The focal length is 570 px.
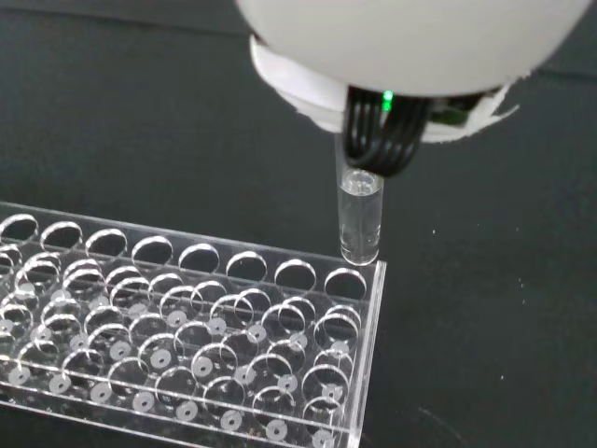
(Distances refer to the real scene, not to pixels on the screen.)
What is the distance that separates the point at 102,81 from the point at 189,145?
10.7cm

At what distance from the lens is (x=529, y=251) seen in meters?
0.359

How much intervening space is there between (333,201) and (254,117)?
0.102 metres

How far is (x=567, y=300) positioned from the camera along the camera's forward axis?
33.7 centimetres

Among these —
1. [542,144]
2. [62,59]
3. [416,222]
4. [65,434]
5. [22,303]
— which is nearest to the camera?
[65,434]

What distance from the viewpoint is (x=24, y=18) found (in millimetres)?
520

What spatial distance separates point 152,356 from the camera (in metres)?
0.311

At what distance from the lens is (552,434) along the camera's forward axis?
0.952 feet

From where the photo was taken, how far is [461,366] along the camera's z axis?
12.31 inches

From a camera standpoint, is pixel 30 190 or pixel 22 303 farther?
pixel 30 190

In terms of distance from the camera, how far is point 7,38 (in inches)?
19.70

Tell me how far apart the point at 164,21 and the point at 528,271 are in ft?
1.228

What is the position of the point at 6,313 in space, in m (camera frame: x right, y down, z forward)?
(-0.168, 0.051, 0.329)

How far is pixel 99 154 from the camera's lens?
413 mm

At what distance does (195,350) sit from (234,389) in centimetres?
3.2

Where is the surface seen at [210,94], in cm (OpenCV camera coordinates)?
(-7.2, -10.3, 45.3)

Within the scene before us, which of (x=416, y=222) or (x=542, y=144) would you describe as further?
(x=542, y=144)
